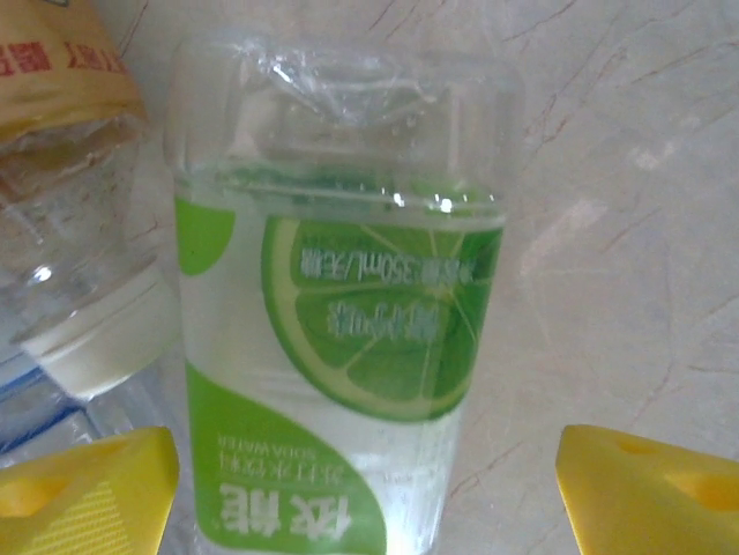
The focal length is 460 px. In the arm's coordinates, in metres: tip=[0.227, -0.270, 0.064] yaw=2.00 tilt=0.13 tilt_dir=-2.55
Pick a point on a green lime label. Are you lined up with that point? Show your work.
Green lime label: at (346, 335)
Going straight down, the gripper lands at: (366, 450)
Gap right in the picture: about -0.003 m
Gap up in the picture: about 0.031 m
Picture right, in the arm's axes = (cos(yaw), sin(yaw)) = (cos(2.00), sin(2.00)) = (-0.416, 0.909)
Picture up, in the arm's axes = (-sin(yaw), cos(yaw)) = (-0.909, -0.416)
Move = gap right * picture right + gap up * picture up = -0.003 * (-0.416, 0.909) + 0.031 * (-0.909, -0.416) = (-0.027, -0.016) m
Goal = tip + move = (0.227, -0.270) + (-0.027, -0.016) = (0.200, -0.286) m
Distance to move = sqrt((-0.027)^2 + (-0.016)^2) = 0.031 m
Lined up (within 0.02 m)? 0.031 >= 0.02, so no
